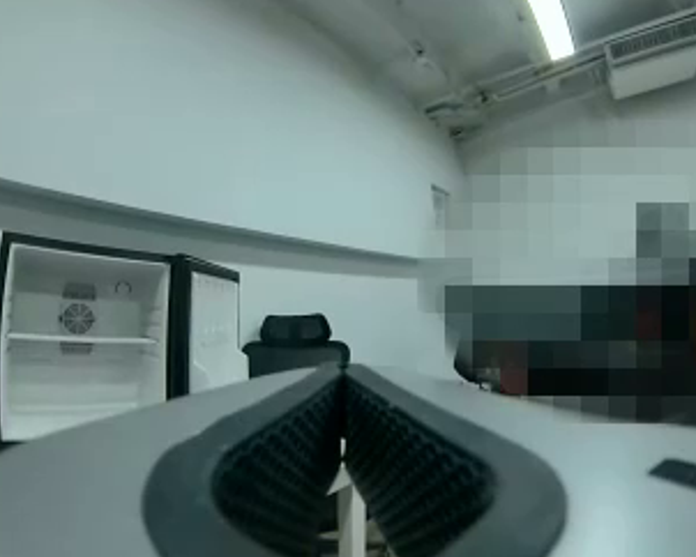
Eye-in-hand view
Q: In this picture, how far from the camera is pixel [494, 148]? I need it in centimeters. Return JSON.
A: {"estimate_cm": 363}
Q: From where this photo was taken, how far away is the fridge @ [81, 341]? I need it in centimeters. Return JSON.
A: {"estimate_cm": 84}
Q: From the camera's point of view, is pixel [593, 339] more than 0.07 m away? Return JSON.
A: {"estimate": true}
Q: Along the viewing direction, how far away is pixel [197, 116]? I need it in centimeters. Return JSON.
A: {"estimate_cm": 148}
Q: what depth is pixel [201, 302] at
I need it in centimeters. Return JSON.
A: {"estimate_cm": 93}
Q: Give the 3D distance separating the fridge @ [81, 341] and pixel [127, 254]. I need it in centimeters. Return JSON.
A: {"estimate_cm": 31}
